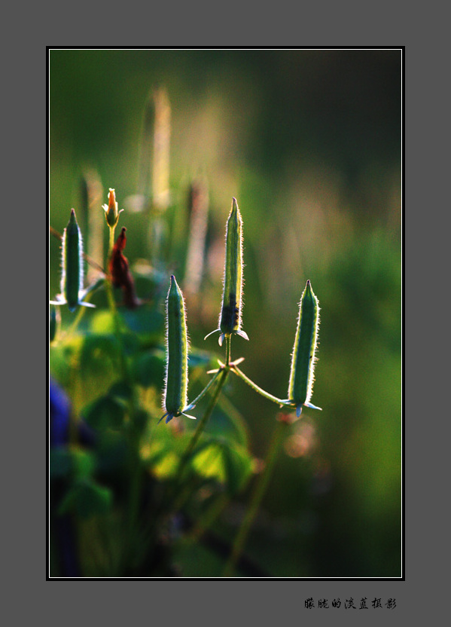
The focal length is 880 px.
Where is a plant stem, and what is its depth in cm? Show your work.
Location: (254, 499)
Edge pixels: (227, 576), (283, 422)
Size in pixels = sqrt((283 - 227)**2 + (576 - 422)**2) = 164 px
Physical size ~ 2.5 cm
Distance = focal length * physical size / size in pixels = 880 * 2.5 / 164 = 13.4 cm
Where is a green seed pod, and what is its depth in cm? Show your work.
Location: (175, 355)
Edge pixels: (172, 275), (175, 415)
Size in pixels = sqrt((175 - 172)**2 + (415 - 275)**2) = 140 px
Physical size ~ 1.6 cm
Distance = focal length * physical size / size in pixels = 880 * 1.6 / 140 = 10.1 cm
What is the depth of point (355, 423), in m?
0.175
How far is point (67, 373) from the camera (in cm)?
13.0
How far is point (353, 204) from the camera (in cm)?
20.9
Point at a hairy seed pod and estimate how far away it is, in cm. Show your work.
Location: (232, 278)
Edge pixels: (221, 344), (235, 198)
Size in pixels = sqrt((235 - 221)**2 + (344 - 198)**2) = 147 px
Physical size ~ 1.6 cm
Distance = focal length * physical size / size in pixels = 880 * 1.6 / 147 = 9.6 cm
